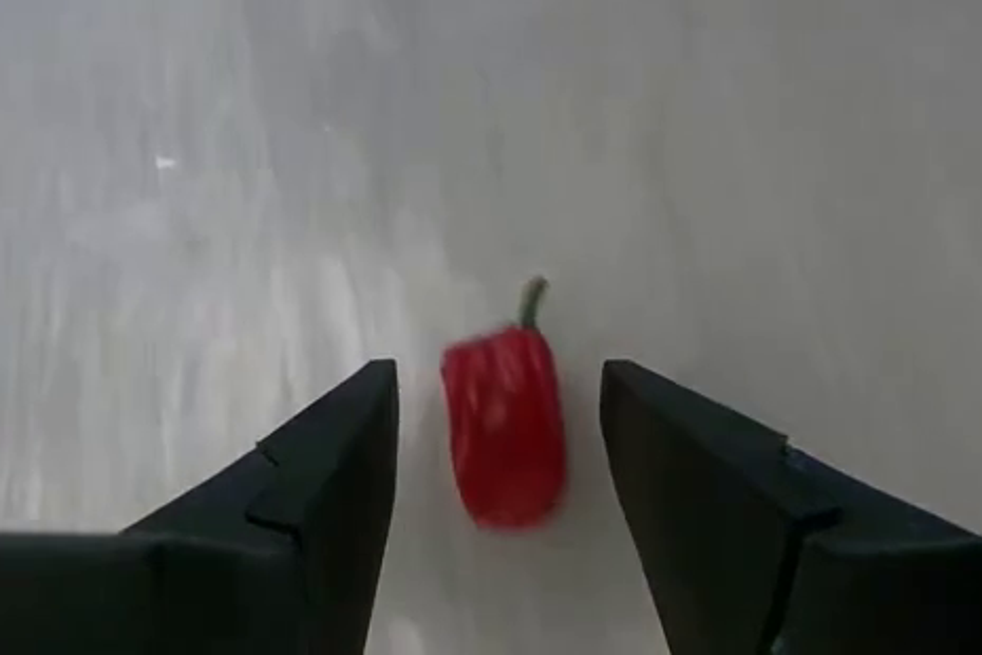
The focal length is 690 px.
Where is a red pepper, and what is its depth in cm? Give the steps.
Position in the image: (507, 440)
Edge pixels: (450, 411), (559, 399)
Apparent span = √((559 - 450)² + (411 - 399)²) = 110 px
True span ≈ 1.9 cm
Distance from the camera = focal length × true span / apparent span = 690 × 1.9 / 110 = 11.9 cm
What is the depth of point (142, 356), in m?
0.147
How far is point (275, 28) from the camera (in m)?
0.162
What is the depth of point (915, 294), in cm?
13.6
